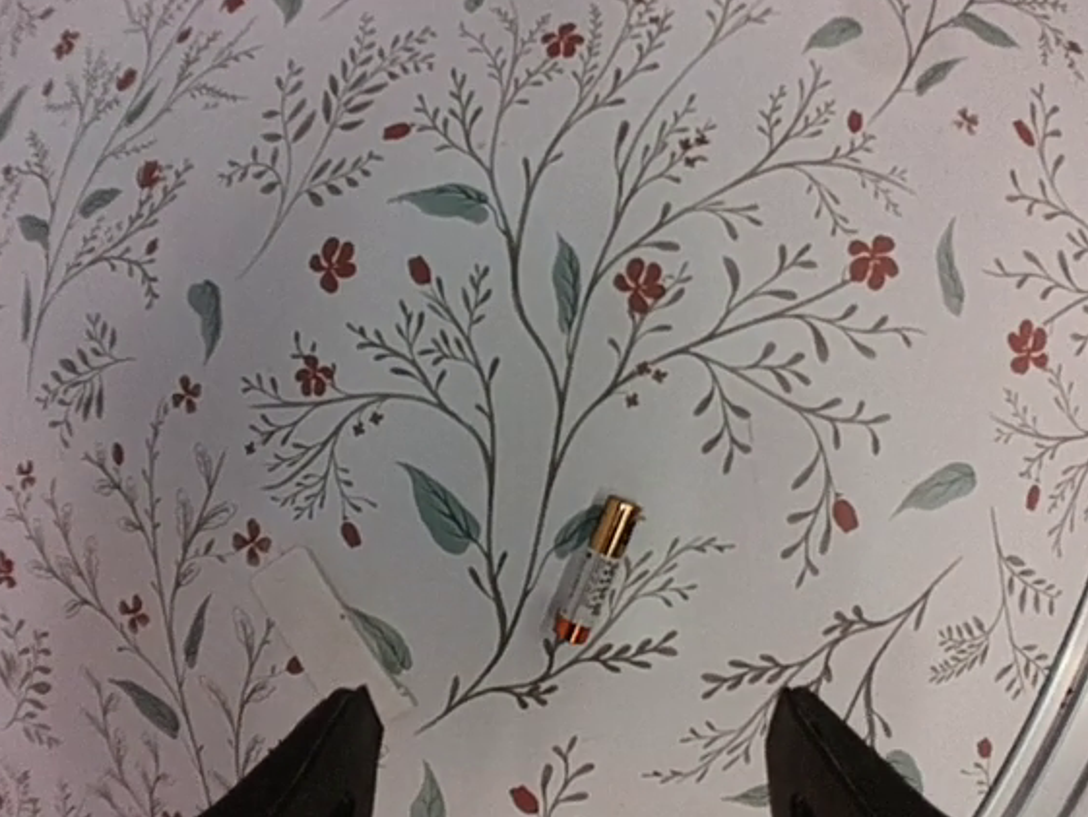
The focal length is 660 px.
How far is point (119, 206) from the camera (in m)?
0.21
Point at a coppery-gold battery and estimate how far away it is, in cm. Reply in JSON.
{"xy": [582, 600], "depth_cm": 17.6}
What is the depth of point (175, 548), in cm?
19.4
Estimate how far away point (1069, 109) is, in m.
0.19
